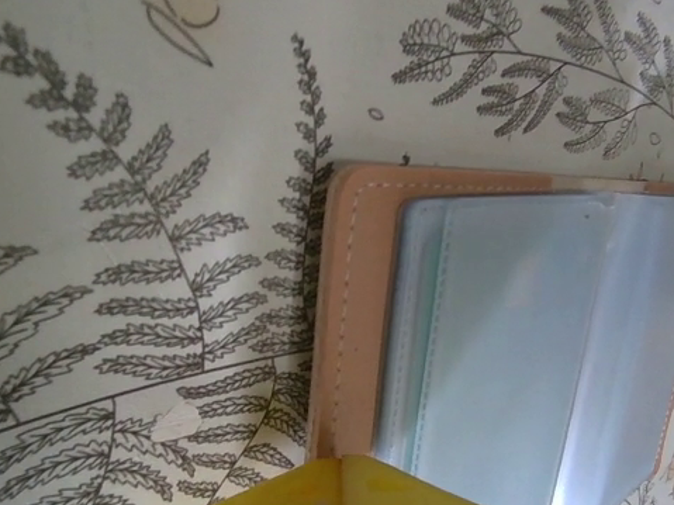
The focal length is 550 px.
From the camera, how far is the spot at (x=355, y=478)? Round it.
Seen from the camera, the spot at (x=355, y=478) lies at a depth of 0.08 metres.
Which has the larger distance to the camera, the spot at (x=363, y=87) or the spot at (x=614, y=322)?
Comparing the spot at (x=363, y=87) with the spot at (x=614, y=322), the object at greater depth is the spot at (x=614, y=322).
What depth does the camera see the spot at (x=187, y=425) at? Round it.
The picture puts the spot at (x=187, y=425) at a depth of 0.08 metres.
what is distance of the spot at (x=628, y=94) to the camera
Round it.
Seen from the camera, the spot at (x=628, y=94) lies at a depth of 0.14 metres.
i need the depth for the spot at (x=650, y=58)
Round it.
The spot at (x=650, y=58) has a depth from the camera of 0.14 metres.
Camera distance of the spot at (x=307, y=117)? Round it.
The camera is separated from the spot at (x=307, y=117) by 0.08 metres.
